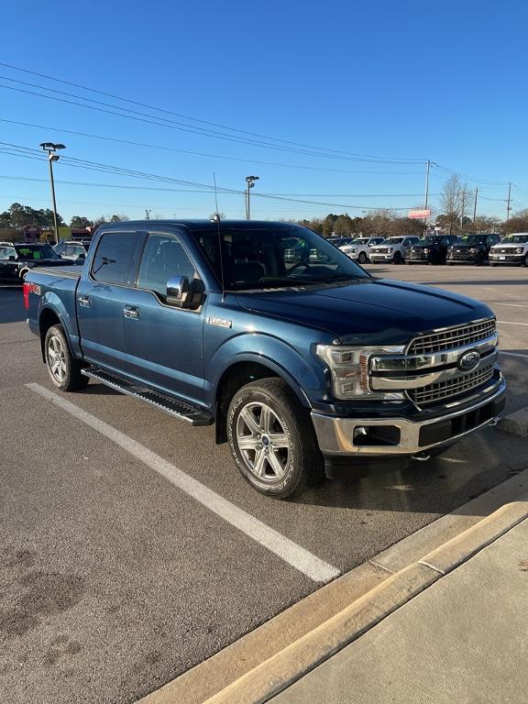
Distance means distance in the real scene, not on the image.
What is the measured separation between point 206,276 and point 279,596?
7.57 feet

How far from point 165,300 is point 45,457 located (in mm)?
1592

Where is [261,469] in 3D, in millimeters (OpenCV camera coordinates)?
(-15, 794, 3768)

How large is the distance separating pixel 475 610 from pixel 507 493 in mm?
1428

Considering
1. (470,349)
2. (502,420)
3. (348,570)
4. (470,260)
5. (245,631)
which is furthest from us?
(470,260)

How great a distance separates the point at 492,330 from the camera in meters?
3.98

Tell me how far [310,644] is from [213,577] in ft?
2.59

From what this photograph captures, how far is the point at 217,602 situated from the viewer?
107 inches

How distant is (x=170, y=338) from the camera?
4.38 m

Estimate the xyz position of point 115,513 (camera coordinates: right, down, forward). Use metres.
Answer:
(-0.96, 1.05, 3.61)

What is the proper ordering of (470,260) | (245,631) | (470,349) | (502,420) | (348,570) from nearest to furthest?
(245,631), (348,570), (470,349), (502,420), (470,260)

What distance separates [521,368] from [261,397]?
4.75 m

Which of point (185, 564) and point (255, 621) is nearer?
point (255, 621)

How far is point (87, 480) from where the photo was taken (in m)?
4.07

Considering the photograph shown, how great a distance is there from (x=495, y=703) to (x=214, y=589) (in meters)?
1.35

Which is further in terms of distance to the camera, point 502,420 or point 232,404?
point 502,420

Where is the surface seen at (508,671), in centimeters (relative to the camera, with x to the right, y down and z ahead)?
(95, 124, 217)

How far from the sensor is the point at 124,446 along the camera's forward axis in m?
4.70

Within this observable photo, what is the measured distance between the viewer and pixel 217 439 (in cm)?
409

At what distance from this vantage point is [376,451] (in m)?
3.22

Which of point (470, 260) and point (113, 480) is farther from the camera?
point (470, 260)

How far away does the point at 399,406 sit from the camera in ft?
10.6

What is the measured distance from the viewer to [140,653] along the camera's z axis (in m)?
2.38
